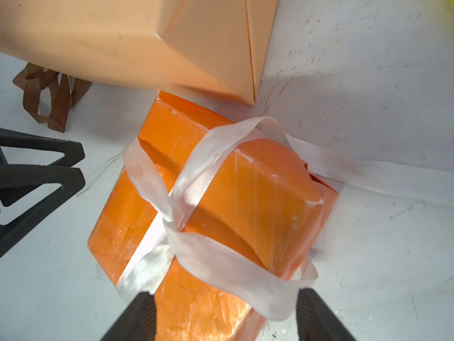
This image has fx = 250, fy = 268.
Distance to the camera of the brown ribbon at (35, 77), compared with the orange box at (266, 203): farther.
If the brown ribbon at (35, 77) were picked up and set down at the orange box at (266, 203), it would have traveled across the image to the right.
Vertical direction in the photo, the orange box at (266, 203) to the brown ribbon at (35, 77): up.
